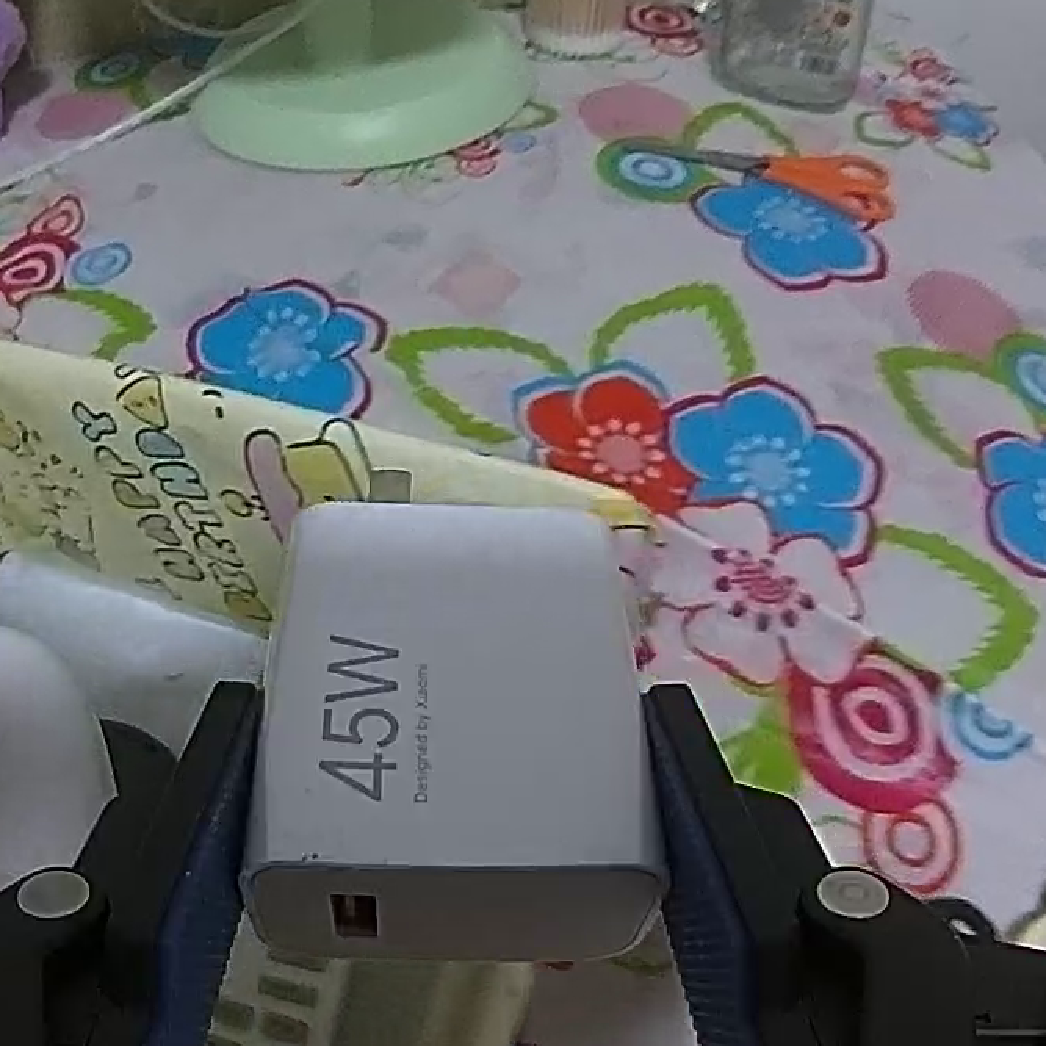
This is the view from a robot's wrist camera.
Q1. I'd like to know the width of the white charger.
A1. 4.3 centimetres

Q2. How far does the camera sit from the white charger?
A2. 10.0 centimetres

